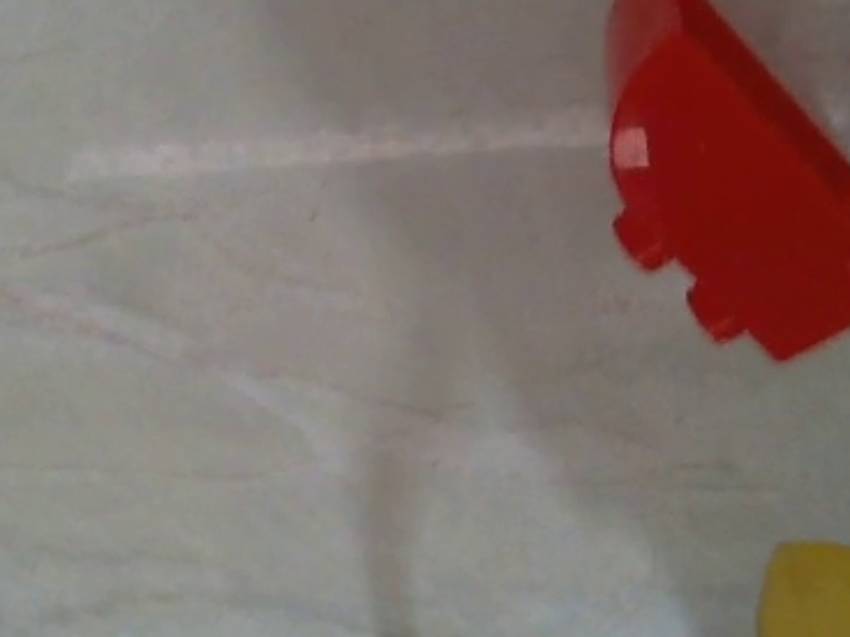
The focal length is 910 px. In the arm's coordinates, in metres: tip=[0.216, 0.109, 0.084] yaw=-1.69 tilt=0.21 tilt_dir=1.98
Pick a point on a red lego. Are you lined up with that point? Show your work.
Red lego: at (735, 185)
Going straight down, the gripper lands at: (442, 224)
Gap right in the picture ≈ 0.038 m
Gap up in the picture ≈ 0.028 m
Picture right, in the arm's axes = (cos(yaw), sin(yaw)) = (cos(-1.69), sin(-1.69)) = (-0.119, -0.993)
Picture up, in the arm's axes = (-sin(yaw), cos(yaw)) = (0.993, -0.119)
Move = gap right × picture right + gap up × picture up = 0.038 × (-0.119, -0.993) + 0.028 × (0.993, -0.119) = (0.023, -0.041) m
Target = tip + move = (0.216, 0.109) + (0.023, -0.041) = (0.239, 0.068) m
Length of the move = √(0.023² + (-0.041)²) = 0.047 m
Lined up (within 0.02 m)? 0.047 ≥ 0.02, so no
